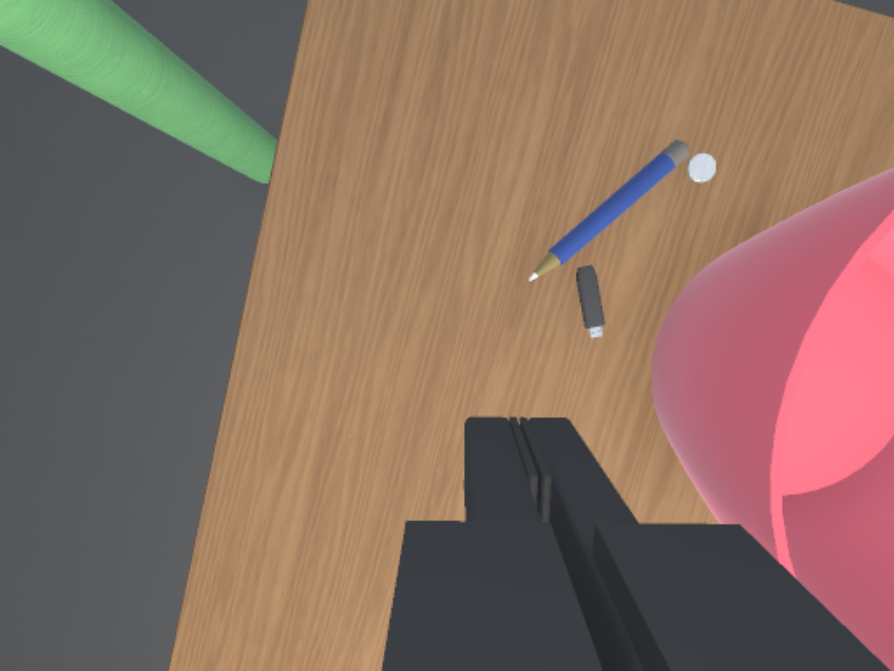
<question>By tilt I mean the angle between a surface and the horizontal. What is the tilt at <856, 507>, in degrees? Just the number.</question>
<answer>76</answer>
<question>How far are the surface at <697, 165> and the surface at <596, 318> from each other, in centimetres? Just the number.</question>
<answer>11.9</answer>
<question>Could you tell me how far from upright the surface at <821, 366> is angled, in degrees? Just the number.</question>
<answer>90</answer>
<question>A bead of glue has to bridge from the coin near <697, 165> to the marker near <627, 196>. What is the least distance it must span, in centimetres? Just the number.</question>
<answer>0.6</answer>
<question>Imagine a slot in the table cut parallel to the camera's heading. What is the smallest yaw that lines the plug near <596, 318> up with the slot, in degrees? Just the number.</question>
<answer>11</answer>
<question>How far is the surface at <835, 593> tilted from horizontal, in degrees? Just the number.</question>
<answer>79</answer>
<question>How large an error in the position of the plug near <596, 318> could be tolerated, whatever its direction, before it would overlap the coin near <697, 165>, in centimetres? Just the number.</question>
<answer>8.6</answer>
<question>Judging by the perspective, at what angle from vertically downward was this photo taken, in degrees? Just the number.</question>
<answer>7</answer>
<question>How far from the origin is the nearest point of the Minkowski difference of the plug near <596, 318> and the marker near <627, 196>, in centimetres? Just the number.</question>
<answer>0.9</answer>
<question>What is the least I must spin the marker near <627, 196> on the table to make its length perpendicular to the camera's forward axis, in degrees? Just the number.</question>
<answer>41</answer>
